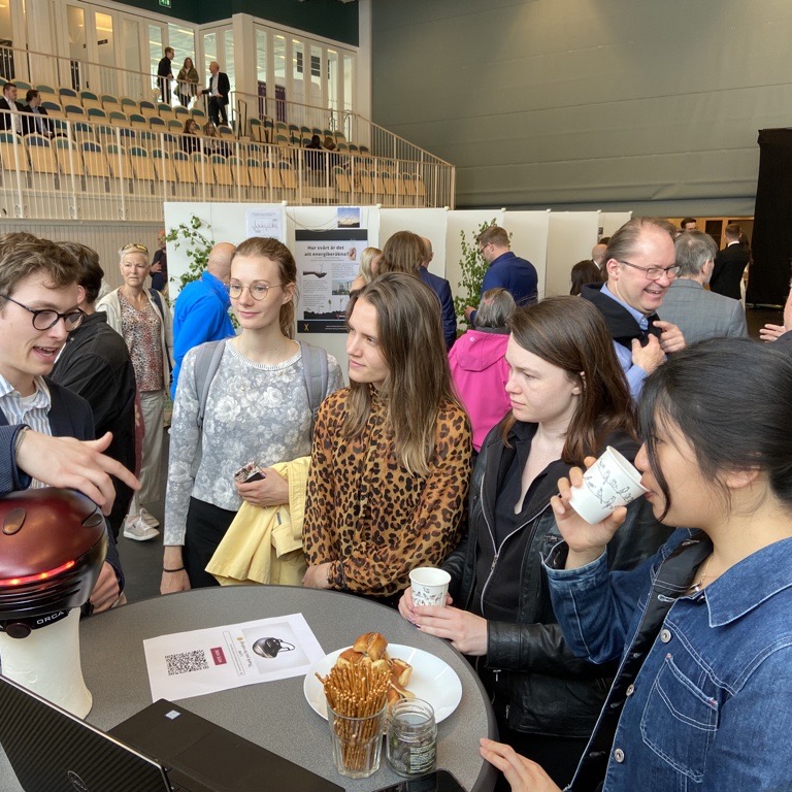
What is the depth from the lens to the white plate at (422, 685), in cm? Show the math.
Edge pixels: (302, 682), (462, 686)
Physical size across the line of sight ≈ 29.2 cm
Apparent size = √((462 - 302)² + (686 - 682)²) = 160 px
Focal length ≈ 710 px
Depth = focal length · physical size / apparent size = 710 · 29.2 / 160 = 129.6 cm
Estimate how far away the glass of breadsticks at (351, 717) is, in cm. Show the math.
Edge pixels: (353, 661), (368, 777)
Physical size across the line of sight ≈ 17.7 cm
Apparent size = √((368 - 353)² + (777 - 661)²) = 117 px
Depth = focal length · physical size / apparent size = 710 · 17.7 / 117 = 107.4 cm
